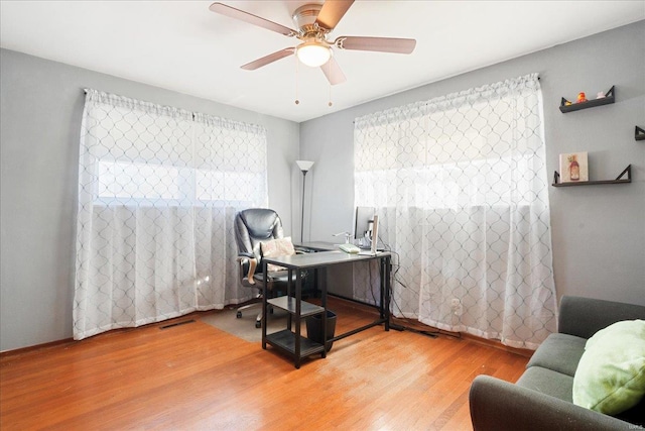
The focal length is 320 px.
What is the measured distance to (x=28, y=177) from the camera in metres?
2.56

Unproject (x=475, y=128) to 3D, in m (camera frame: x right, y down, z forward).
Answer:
(1.34, -0.76, 2.77)

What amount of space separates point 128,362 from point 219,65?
8.23 feet

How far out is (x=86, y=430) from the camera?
162 centimetres

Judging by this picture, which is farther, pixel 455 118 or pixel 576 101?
pixel 455 118

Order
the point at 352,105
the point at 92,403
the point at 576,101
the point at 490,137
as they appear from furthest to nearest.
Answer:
the point at 352,105, the point at 490,137, the point at 576,101, the point at 92,403

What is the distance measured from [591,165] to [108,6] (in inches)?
134

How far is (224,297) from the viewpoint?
142 inches

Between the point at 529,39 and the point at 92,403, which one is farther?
the point at 529,39

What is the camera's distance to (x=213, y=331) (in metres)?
2.99

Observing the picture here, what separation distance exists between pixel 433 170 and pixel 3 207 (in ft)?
11.9

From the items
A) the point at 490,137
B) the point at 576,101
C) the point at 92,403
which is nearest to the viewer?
the point at 92,403

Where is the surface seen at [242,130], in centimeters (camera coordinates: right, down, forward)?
(-98, -103, 384)

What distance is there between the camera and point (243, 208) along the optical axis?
3844 millimetres

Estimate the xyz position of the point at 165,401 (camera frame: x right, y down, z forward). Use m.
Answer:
(-0.94, 1.11, 1.88)

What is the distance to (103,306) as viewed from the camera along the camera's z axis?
288 cm

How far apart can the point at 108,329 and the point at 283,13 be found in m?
3.04

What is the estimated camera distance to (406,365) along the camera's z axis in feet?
7.62

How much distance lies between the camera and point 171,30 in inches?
88.0

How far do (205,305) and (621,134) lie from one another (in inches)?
154

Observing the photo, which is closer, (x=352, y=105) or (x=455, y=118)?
(x=455, y=118)

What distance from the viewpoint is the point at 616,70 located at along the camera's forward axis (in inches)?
84.9

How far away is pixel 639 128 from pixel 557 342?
1497mm
